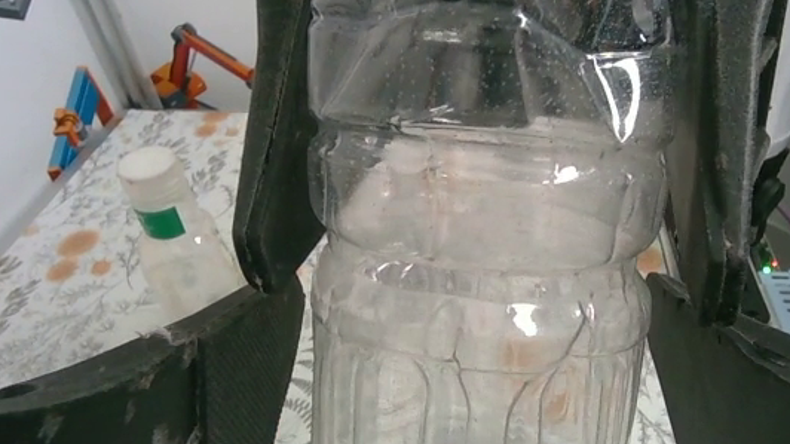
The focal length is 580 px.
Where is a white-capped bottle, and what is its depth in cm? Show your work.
Pixel: (162, 230)
Endpoints: (139, 246), (204, 210)
Span in the image = √((204 - 139)² + (246 - 210)²) = 74 px
Physical span ≈ 5.2 cm
Distance = focal length × physical span / span in the image = 580 × 5.2 / 74 = 40.8 cm
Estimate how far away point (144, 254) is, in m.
0.431
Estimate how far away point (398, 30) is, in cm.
8.7
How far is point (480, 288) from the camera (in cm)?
8.6
